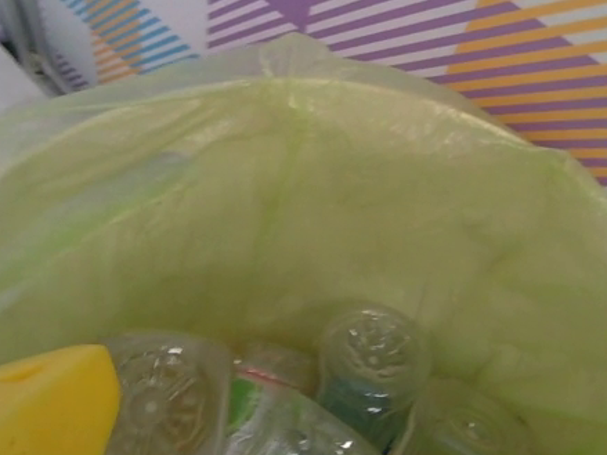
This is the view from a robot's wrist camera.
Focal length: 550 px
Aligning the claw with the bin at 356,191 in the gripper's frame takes 1 centimeter to the left and 5 centimeters down.
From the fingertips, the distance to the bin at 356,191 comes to 16 centimeters.
